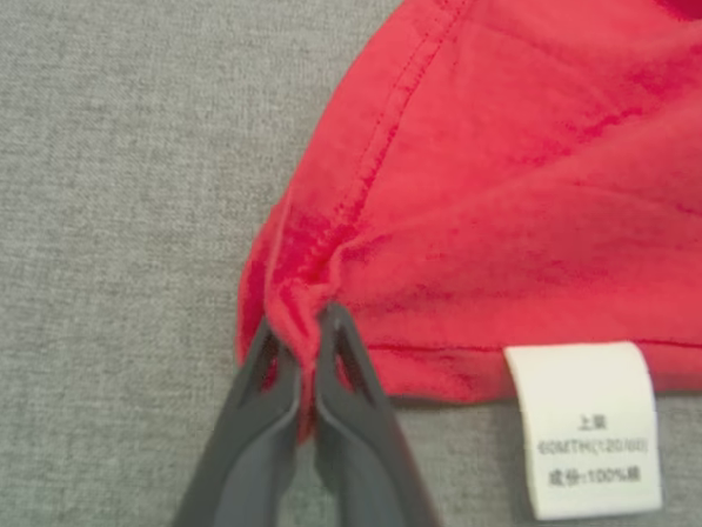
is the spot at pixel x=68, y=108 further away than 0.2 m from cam No.
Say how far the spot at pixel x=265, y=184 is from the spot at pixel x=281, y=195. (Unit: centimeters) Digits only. 0.7
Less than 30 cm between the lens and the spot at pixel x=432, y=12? Yes.
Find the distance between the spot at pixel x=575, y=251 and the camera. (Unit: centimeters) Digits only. 13.5
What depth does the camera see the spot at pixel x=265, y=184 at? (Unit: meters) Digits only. 0.133
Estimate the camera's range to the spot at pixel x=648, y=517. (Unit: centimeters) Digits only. 11.0
